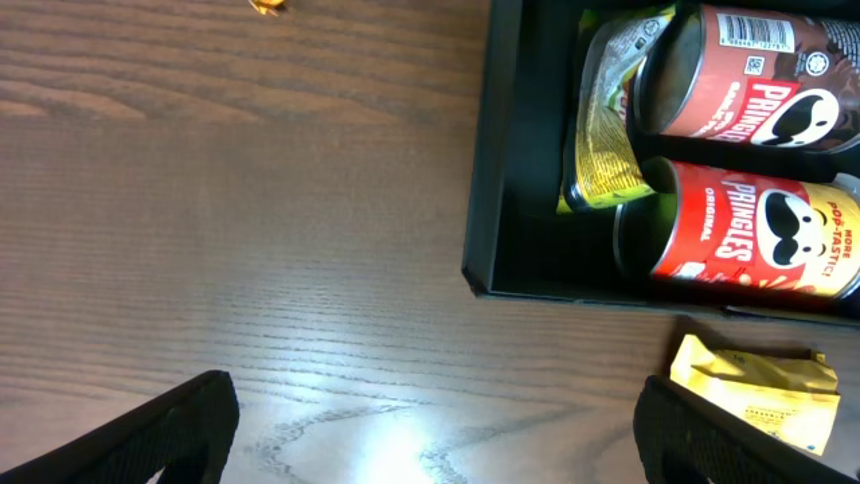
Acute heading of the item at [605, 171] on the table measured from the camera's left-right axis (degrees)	83
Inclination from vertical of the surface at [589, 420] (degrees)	90
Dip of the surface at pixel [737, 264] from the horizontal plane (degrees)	28
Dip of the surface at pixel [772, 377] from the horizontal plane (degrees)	63
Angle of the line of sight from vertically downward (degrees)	4
